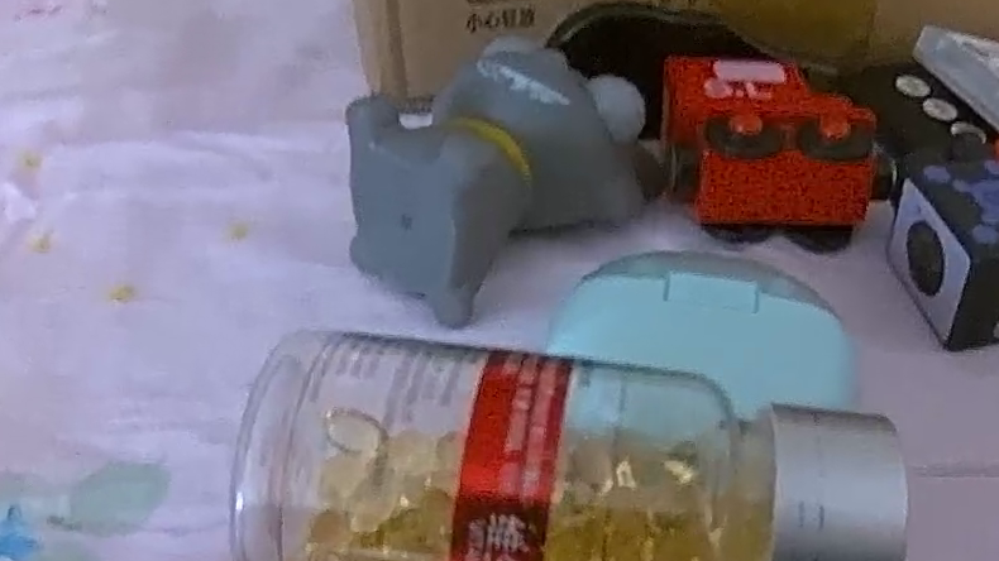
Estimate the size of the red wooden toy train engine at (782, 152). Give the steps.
Physical size ≈ 5.0 cm
Opposite edges: (668, 147), (879, 158)
Apparent size = sqrt((879 - 668)^2 + (158 - 147)^2) = 211 px
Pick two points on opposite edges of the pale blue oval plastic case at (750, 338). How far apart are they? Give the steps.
Physical size ≈ 5.5 cm
Opposite edges: (582, 281), (855, 374)
Apparent size = sqrt((855 - 582)^2 + (374 - 281)^2) = 288 px
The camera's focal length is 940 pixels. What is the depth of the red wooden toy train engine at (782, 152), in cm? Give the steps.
Depth = focal length * physical size / apparent size = 940 * 5.0 / 211 = 22.3 cm
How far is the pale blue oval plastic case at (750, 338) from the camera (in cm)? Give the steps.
Depth = focal length * physical size / apparent size = 940 * 5.5 / 288 = 18.0 cm
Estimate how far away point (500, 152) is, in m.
0.189
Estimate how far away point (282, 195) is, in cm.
23.3
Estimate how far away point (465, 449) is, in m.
0.120
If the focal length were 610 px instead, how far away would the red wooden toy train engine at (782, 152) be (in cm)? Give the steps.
Depth = focal length * physical size / apparent size = 610 * 5.0 / 211 = 14.5 cm
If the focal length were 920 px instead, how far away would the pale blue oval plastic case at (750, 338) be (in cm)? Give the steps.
Depth = focal length * physical size / apparent size = 920 * 5.5 / 288 = 17.6 cm
